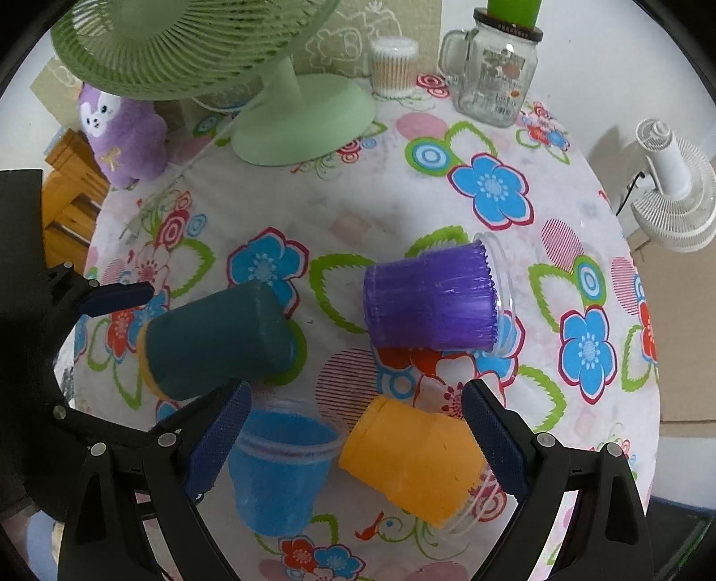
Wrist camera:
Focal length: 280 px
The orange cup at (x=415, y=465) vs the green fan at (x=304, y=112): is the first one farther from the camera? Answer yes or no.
No
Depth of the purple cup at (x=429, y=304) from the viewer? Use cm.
Roughly 14.1 cm
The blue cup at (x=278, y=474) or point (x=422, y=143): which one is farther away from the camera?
Point (x=422, y=143)
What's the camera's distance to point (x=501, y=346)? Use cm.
Roughly 13.9 cm
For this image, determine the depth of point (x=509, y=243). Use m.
Roughly 0.206 m
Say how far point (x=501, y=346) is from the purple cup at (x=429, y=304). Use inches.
Roughly 2.0 in
